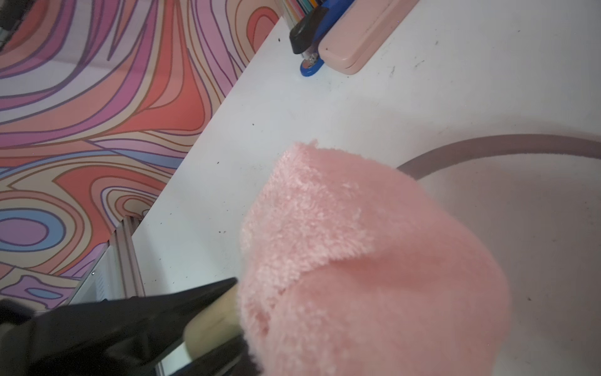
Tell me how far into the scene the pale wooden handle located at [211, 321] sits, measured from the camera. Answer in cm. Around 10 centimetres
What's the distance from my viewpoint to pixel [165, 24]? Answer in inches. Around 16 inches
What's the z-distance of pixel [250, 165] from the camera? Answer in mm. Around 352 millimetres
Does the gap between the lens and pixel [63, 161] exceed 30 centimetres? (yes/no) Yes
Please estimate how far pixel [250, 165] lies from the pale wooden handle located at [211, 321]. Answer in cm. Around 27 centimetres
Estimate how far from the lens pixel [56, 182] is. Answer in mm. Around 408 millimetres
